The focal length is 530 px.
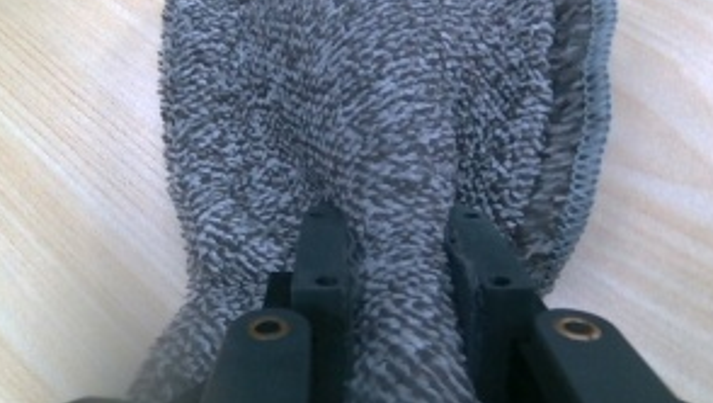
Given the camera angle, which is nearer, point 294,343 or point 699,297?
point 294,343

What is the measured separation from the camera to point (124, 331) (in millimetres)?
115

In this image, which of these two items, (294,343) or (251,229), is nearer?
(294,343)

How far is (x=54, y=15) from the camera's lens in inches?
6.04

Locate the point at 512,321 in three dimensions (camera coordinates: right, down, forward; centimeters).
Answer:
(2.2, 1.7, 7.6)

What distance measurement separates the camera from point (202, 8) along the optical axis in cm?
11.9

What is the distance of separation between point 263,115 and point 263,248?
1.13 inches

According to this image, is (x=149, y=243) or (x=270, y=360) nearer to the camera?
(x=270, y=360)

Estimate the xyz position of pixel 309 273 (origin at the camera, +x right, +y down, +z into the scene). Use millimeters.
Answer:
(-7, 11, 78)

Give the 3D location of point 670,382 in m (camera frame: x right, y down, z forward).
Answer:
(0.065, 0.037, 0.109)

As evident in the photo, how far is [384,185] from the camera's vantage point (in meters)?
0.095

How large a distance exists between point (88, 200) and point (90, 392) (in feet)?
0.151

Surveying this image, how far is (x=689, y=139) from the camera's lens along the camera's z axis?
0.132m

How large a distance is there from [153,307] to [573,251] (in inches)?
3.62

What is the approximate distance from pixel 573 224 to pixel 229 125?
0.228 ft

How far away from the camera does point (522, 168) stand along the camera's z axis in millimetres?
103

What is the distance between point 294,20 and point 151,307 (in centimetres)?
7.1

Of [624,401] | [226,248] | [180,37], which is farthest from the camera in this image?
[180,37]

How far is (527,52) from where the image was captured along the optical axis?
0.372 feet

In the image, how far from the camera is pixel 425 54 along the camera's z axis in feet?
0.347

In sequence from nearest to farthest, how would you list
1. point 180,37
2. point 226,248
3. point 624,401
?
1. point 624,401
2. point 226,248
3. point 180,37

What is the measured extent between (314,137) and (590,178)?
53mm

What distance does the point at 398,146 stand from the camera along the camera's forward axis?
96 mm
